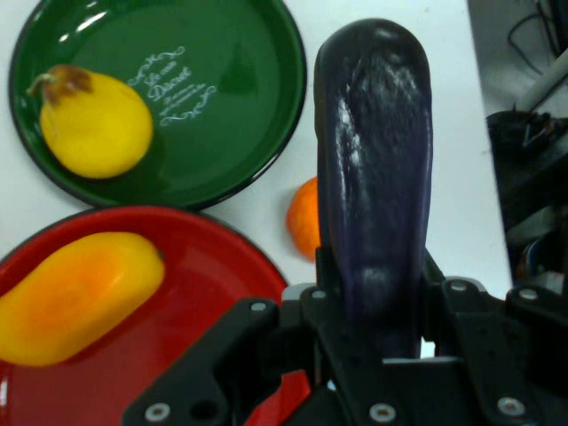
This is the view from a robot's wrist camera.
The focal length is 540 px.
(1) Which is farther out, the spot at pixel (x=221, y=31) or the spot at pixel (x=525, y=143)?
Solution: spot at pixel (x=525, y=143)
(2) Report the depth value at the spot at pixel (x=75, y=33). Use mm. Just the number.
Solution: 431
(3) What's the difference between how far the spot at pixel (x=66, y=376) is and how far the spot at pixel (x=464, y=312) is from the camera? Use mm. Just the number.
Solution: 239
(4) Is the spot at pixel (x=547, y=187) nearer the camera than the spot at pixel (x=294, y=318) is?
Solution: no
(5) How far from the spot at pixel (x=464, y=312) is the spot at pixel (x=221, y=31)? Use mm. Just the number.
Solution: 362
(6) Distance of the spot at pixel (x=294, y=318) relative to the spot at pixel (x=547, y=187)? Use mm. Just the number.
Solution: 708
